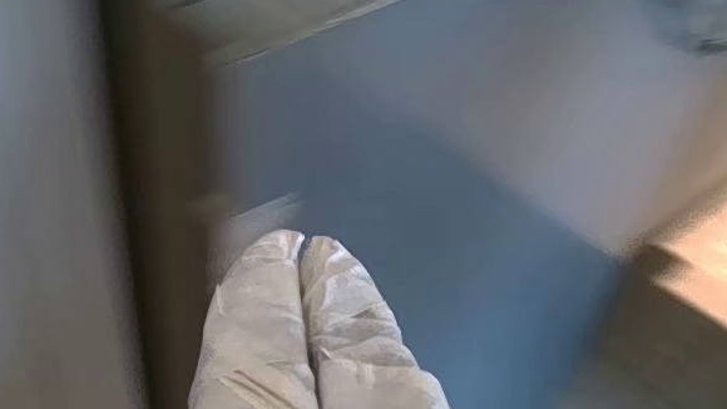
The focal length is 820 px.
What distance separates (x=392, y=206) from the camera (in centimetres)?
58.0

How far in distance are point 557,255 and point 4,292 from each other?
0.595 metres

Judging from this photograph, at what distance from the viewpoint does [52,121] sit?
420 mm

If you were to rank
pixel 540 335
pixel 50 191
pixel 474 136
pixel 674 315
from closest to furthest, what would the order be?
pixel 50 191
pixel 474 136
pixel 540 335
pixel 674 315

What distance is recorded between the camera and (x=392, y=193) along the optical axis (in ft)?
1.867

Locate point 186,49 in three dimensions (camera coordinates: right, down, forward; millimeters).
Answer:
(-93, -79, 426)

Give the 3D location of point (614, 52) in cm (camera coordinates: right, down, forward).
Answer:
(19.2, -11.7, 71.0)

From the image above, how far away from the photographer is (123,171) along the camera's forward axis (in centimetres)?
48.8

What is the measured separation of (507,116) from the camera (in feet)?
2.067

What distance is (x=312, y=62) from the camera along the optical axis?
1.423 ft

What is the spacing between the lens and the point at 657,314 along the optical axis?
1.420m

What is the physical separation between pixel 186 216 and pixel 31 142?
0.107 m

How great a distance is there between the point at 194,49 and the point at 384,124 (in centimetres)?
14.0

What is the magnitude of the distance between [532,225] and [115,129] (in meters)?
0.441

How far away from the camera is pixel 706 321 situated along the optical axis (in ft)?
4.656

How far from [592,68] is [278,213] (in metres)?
0.328

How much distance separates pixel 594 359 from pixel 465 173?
0.793 metres

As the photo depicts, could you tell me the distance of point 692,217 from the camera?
1608 mm

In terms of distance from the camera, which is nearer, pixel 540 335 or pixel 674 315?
pixel 540 335

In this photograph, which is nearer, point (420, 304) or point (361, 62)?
point (361, 62)

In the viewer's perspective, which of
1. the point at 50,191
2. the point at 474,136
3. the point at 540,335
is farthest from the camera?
the point at 540,335

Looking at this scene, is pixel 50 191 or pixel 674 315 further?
pixel 674 315

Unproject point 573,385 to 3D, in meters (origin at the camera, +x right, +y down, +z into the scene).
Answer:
(0.309, 0.275, 1.280)
